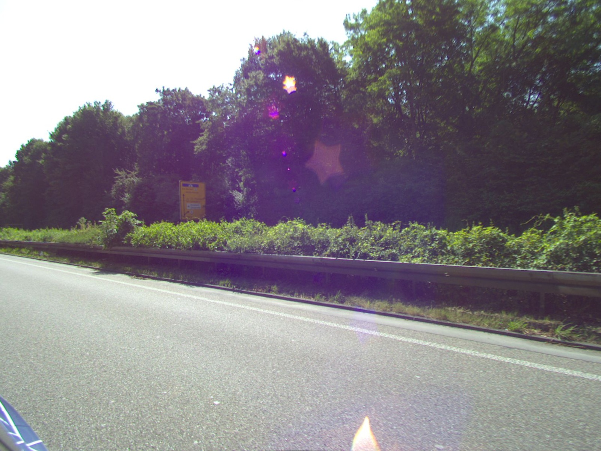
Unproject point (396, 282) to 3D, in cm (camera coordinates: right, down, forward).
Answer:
(189, 108, 738)

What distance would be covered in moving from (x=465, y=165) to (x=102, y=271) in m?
21.3

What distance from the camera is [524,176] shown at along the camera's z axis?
74.5 ft

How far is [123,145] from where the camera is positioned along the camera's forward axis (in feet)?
217

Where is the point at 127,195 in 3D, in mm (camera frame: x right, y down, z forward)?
(-23074, -3850, 50106)

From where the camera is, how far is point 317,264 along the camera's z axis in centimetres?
790

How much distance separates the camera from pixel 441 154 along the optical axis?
2664 centimetres

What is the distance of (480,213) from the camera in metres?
21.6

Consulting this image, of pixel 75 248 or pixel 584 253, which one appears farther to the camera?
pixel 75 248

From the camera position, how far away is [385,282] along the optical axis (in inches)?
319

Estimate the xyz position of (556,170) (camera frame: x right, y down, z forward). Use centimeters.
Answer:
(1317, -273, 1921)

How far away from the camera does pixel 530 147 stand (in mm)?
22931

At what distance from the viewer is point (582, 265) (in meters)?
5.23

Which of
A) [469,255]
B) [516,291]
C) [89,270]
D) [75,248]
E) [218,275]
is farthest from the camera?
[75,248]

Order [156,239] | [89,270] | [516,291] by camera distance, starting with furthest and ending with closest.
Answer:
[89,270], [156,239], [516,291]

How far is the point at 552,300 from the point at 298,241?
5020mm

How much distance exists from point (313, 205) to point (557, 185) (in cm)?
1679

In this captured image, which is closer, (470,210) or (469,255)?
(469,255)

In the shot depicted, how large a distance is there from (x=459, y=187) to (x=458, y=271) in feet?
61.0

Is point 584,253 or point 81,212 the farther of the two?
point 81,212

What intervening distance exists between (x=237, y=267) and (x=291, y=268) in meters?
2.14

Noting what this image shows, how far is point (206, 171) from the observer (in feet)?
173

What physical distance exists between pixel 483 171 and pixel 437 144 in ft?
19.2
